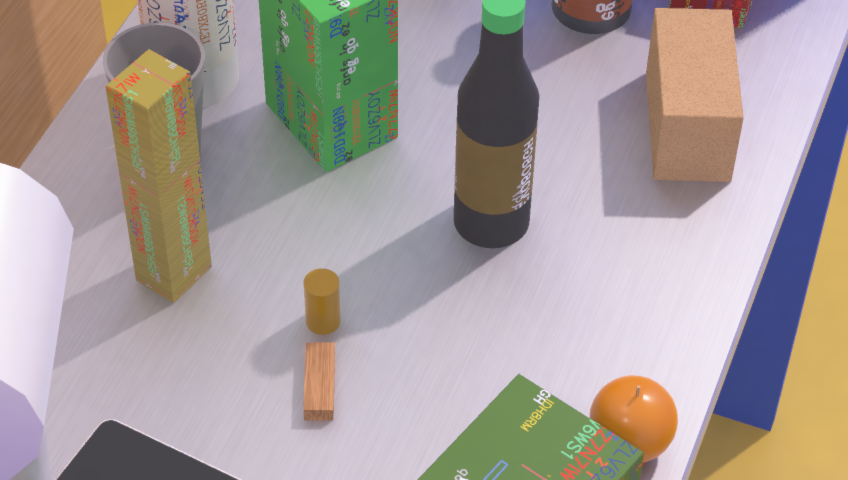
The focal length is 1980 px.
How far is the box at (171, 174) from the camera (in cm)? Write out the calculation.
True size ≈ 5.7 cm
Opposite edges: (121, 182), (200, 170)
Size in pixels = √((200 − 121)² + (182 − 170)²) = 80 px
Distance from the camera = focal length × true size ÷ size in pixels = 1980 × 5.7 ÷ 80 = 141.1 cm
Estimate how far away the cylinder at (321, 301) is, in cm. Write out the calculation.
True size ≈ 2.5 cm
Opposite edges: (305, 302), (339, 300)
Size in pixels = √((339 − 305)² + (302 − 300)²) = 34 px
Distance from the camera = focal length × true size ÷ size in pixels = 1980 × 2.5 ÷ 34 = 145.6 cm
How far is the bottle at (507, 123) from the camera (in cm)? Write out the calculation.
True size ≈ 5.8 cm
Opposite edges: (457, 122), (536, 125)
Size in pixels = √((536 − 457)² + (125 − 122)²) = 79 px
Distance from the camera = focal length × true size ÷ size in pixels = 1980 × 5.8 ÷ 79 = 145.4 cm
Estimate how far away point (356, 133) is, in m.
1.57
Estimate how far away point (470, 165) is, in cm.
147.4
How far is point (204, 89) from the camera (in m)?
1.62
